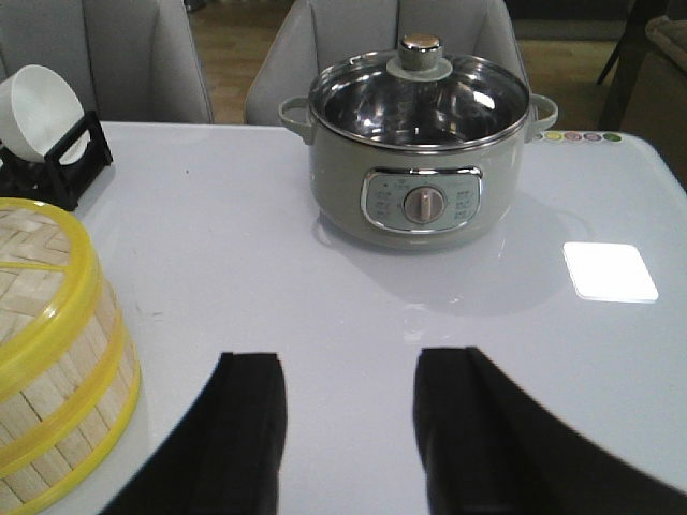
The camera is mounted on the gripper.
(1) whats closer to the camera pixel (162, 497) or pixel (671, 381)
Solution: pixel (162, 497)
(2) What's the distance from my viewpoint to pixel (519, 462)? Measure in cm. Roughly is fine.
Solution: about 8 cm
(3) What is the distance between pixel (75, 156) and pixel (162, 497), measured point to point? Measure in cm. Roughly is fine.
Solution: about 71 cm
